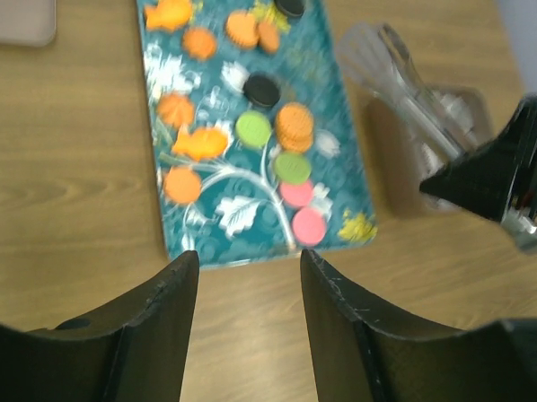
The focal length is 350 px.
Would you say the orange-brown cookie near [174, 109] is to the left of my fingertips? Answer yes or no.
Yes.
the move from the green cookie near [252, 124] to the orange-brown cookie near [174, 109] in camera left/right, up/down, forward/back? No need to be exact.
0.08m left; 0.01m up; 0.04m back.
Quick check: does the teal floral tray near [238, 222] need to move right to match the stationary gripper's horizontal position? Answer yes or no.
Yes.
